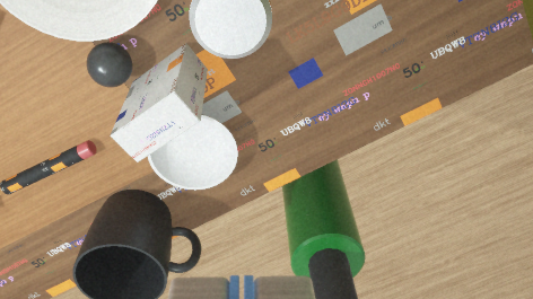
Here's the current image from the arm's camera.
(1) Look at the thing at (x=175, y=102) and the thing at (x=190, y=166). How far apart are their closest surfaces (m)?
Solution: Approximately 0.009 m
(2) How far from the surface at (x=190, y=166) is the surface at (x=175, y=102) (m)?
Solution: Approximately 0.157 m
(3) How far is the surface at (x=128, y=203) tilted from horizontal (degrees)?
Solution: Approximately 84°
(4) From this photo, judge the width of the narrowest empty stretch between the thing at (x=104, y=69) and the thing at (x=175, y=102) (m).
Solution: Approximately 0.009 m
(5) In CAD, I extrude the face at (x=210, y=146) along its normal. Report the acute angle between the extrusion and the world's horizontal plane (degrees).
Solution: Approximately 88°
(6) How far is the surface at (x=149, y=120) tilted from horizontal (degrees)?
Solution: Approximately 0°
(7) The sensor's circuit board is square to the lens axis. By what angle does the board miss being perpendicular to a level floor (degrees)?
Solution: Approximately 58°
